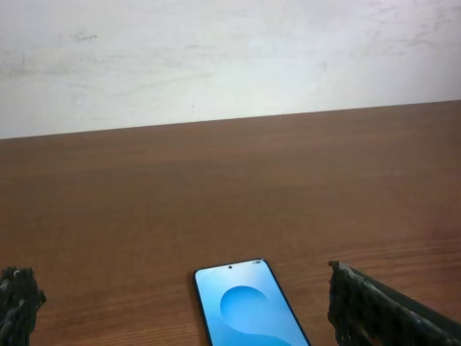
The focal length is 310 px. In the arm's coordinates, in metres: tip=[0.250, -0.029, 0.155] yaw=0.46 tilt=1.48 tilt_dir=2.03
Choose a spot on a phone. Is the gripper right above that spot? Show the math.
Phone: at (250, 318)
Spot straight below the gripper: below the image
Gap right in the image ~ 0.053 m
Gap up in the image ~ 0.100 m
Image right, in the arm's axes = (cos(yaw), sin(yaw)) = (cos(0.46), sin(0.46)) = (0.896, 0.444)
Image up, in the arm's axes = (-sin(yaw), cos(yaw)) = (-0.444, 0.896)
Move = gap right * image right + gap up * image up = 0.053 * (0.896, 0.444) + 0.100 * (-0.444, 0.896) = (0.003, 0.113) m
Goal = tip + move = (0.250, -0.029) + (0.003, 0.113) = (0.253, 0.084) m
Length of the move = sqrt(0.003**2 + 0.113**2) = 0.113 m
Lined up (within 0.02 m)? 0.113 >= 0.02, so no
